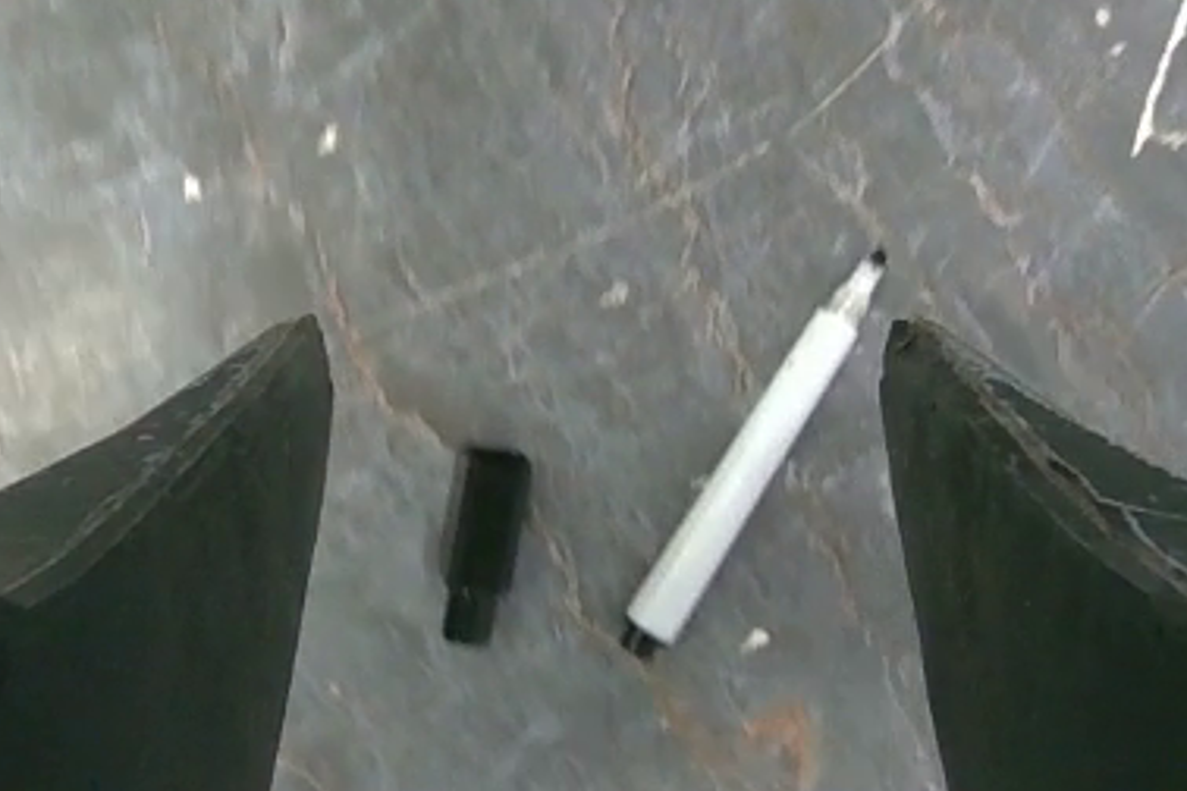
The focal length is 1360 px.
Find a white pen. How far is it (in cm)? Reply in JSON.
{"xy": [679, 575], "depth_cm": 24.5}
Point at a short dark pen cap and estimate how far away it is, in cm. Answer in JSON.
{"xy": [494, 481], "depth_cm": 23.5}
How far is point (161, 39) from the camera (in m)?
0.226
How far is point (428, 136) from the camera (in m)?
0.237
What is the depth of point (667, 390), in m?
0.250
